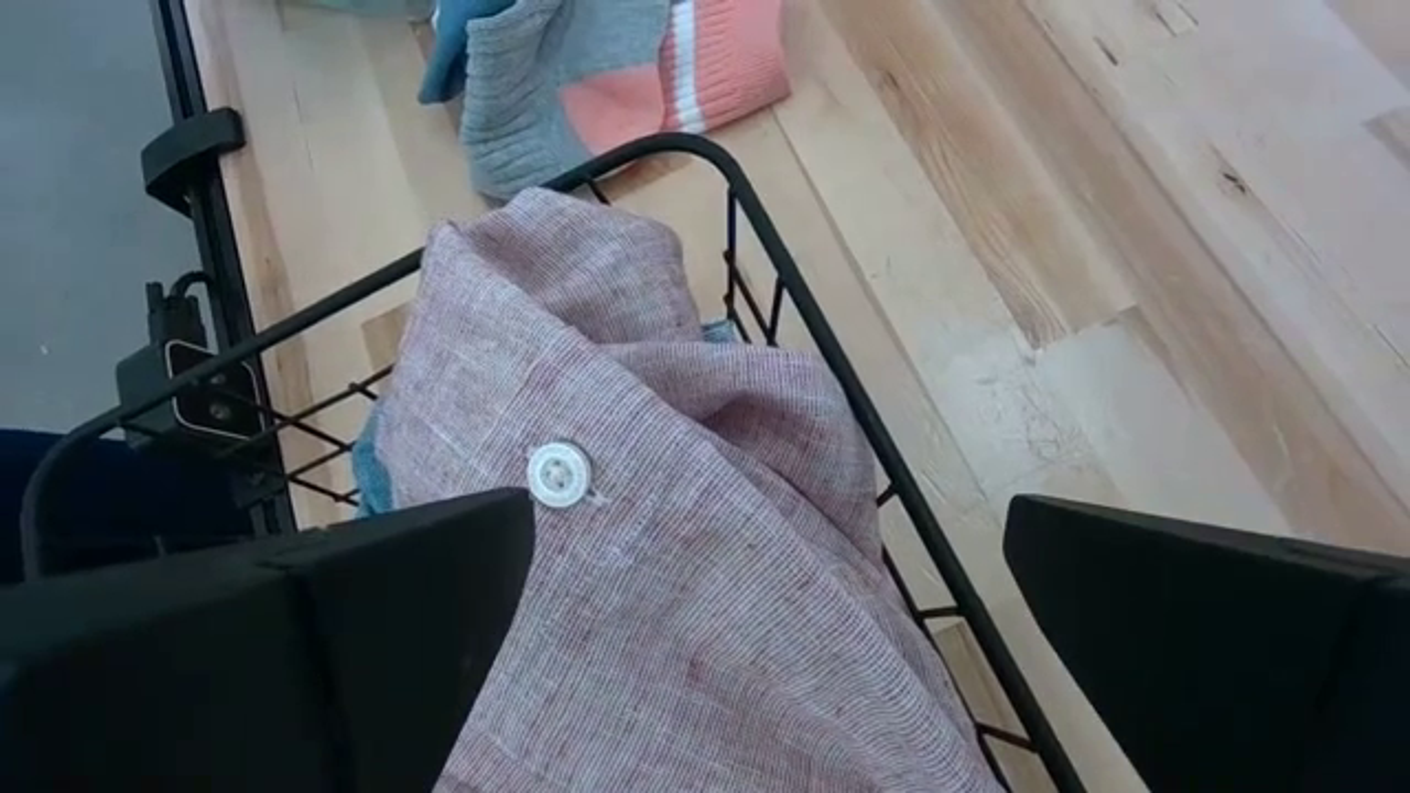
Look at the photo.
**Measuring sideways from the basket located at (256, 476), which edge of the frame, left or right, could a ruler reach only in the longest distance?**
right

**Which side of the basket located at (256, 476) do I nudge, right or left, so it ends up farther from the middle of the image?**
right

